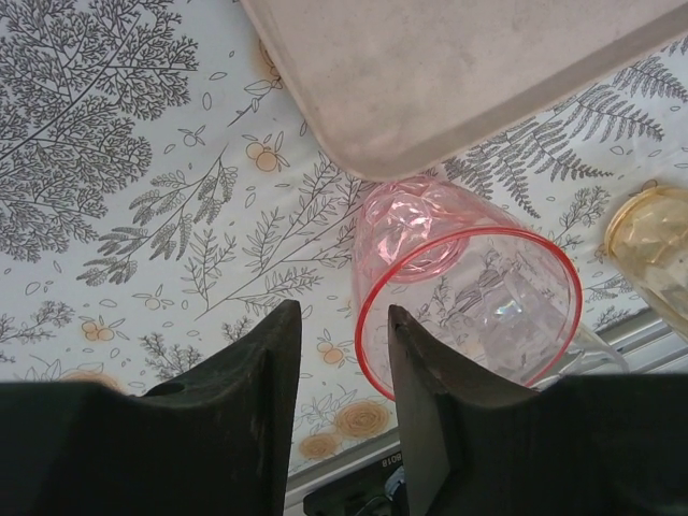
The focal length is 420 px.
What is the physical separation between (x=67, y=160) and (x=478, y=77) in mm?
198

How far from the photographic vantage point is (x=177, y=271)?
231 millimetres

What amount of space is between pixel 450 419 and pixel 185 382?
47 millimetres

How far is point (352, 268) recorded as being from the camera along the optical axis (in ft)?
0.786

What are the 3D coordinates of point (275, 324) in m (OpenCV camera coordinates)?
(-0.018, 0.018, 0.118)

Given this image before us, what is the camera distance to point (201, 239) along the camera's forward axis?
0.223 m

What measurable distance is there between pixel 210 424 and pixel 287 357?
0.062m

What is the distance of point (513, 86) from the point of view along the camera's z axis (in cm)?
19.9

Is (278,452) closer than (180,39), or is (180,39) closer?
(278,452)

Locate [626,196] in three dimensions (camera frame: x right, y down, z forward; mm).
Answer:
(161, -35, 234)

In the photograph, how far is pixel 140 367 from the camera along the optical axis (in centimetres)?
26.0

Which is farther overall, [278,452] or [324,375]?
[324,375]

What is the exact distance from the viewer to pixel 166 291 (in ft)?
0.775

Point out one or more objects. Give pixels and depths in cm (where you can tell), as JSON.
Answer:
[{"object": "tray", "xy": [452, 74], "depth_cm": 19.4}, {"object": "pink glass", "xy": [463, 291]}]

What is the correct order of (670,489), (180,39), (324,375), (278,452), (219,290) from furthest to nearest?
(324,375), (219,290), (180,39), (278,452), (670,489)

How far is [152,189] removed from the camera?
0.207 meters

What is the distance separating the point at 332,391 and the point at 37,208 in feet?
0.663

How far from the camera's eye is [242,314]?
249mm
